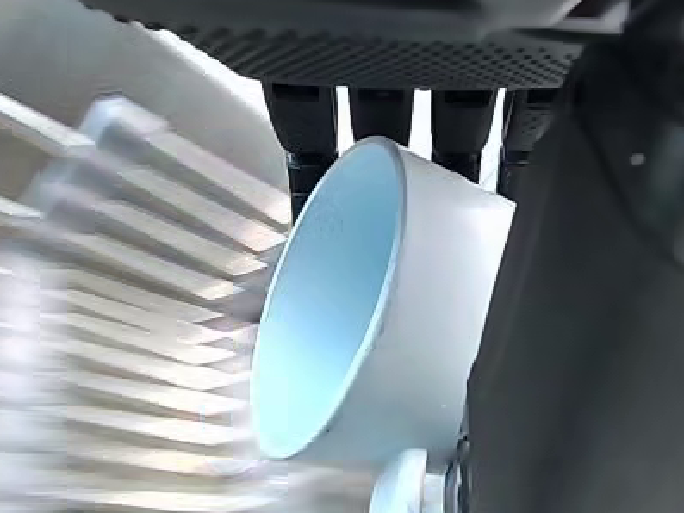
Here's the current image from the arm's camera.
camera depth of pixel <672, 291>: 5 centimeters
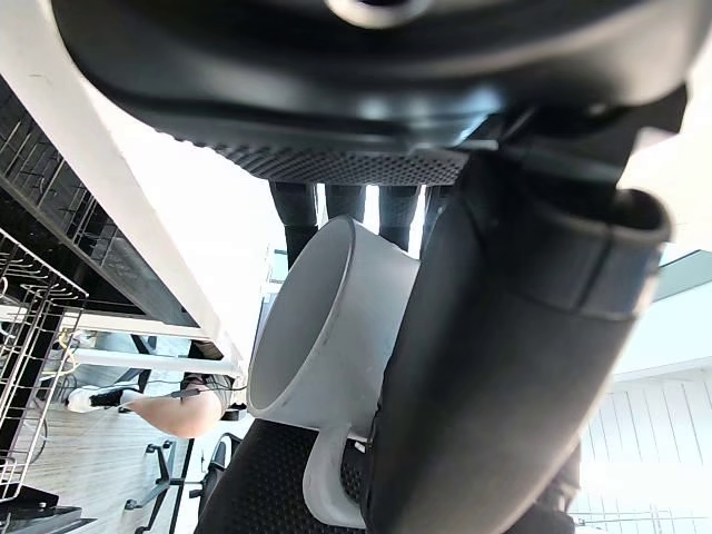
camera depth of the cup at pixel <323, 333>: 9 centimeters
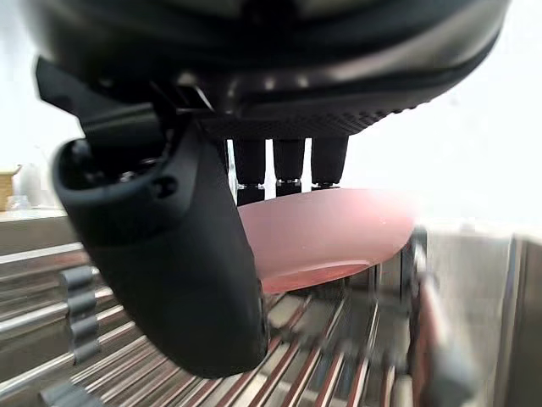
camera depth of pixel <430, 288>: 11 centimeters
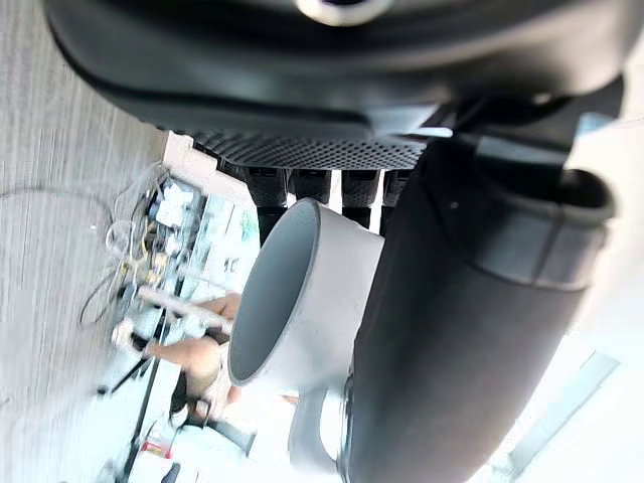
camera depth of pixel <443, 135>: 5 centimeters
